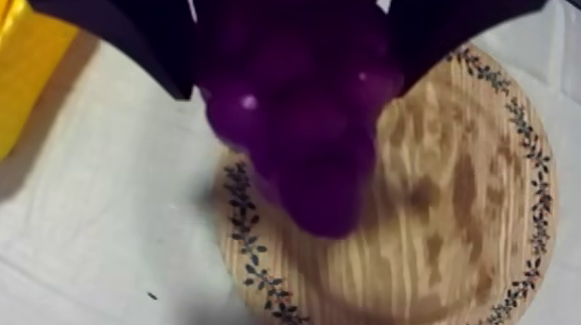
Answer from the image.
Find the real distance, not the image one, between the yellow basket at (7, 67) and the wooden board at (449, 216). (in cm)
36.2 centimeters
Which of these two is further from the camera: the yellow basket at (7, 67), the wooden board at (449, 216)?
the wooden board
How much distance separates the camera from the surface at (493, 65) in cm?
34.2 centimeters
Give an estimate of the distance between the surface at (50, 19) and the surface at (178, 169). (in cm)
16.1 centimeters
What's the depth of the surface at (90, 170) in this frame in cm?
30.9 centimeters
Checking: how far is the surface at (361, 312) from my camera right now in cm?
29.9 centimeters
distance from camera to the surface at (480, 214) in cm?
32.3 centimeters
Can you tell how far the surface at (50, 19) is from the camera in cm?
26.5 centimeters
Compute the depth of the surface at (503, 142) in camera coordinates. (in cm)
33.4 centimeters
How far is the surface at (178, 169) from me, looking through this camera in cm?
31.3 centimeters
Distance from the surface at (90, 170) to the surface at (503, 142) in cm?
35.9 centimeters
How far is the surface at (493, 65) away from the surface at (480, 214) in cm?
13.8 centimeters
